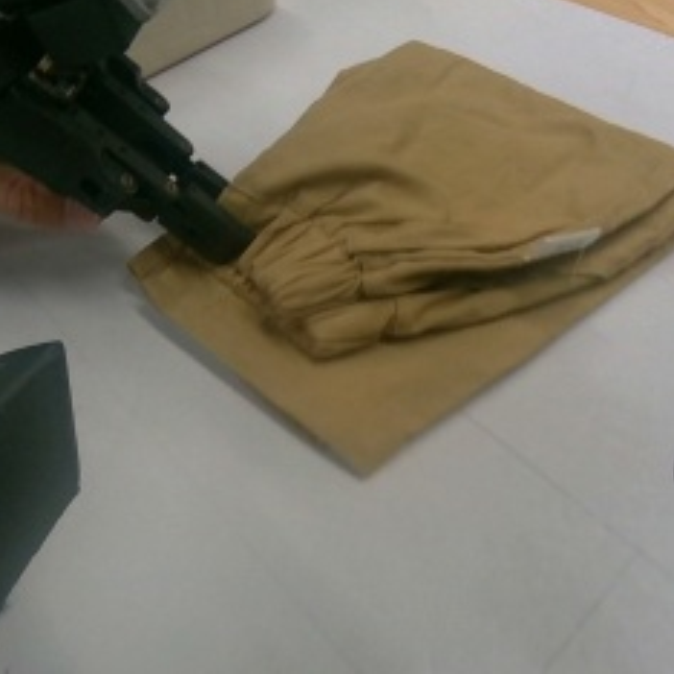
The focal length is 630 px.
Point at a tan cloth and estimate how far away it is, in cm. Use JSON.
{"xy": [456, 205], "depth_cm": 27.5}
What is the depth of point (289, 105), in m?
0.37
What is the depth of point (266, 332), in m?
0.26
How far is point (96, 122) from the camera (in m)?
0.23
